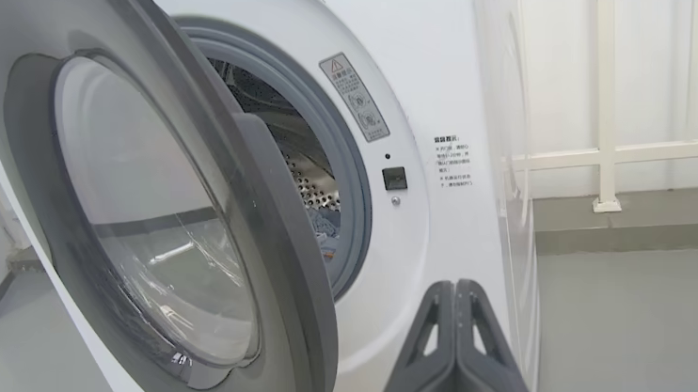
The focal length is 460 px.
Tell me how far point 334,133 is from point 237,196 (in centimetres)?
19.0

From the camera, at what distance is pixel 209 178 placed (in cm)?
27.5

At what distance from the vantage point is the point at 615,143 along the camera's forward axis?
103.5 centimetres

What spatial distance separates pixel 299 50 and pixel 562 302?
0.785m

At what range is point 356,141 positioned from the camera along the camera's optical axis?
43.4cm

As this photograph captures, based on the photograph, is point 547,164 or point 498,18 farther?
point 547,164

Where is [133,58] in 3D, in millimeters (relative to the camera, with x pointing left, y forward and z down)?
(119, 289, -77)

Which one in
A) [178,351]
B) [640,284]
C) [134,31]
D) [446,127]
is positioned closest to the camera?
[134,31]

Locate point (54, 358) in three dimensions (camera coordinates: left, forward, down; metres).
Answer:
(0.674, 1.179, 0.379)

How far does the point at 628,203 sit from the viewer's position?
43.53 inches

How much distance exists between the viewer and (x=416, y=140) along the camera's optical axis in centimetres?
39.5

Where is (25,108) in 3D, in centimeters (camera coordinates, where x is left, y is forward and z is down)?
(29.0, 47.9, -7.9)

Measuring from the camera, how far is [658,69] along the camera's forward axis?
3.239 ft

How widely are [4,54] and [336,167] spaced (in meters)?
0.283

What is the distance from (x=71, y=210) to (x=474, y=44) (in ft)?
1.530

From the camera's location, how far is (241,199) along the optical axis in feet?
0.860

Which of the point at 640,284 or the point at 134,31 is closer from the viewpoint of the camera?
the point at 134,31

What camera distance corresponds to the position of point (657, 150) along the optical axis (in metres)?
1.010

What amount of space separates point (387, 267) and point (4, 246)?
5.451ft

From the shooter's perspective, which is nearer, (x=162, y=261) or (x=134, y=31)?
(x=134, y=31)

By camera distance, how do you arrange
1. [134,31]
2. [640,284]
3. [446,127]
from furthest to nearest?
1. [640,284]
2. [446,127]
3. [134,31]

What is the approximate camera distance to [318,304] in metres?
0.280

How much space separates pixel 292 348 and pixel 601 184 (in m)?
1.028
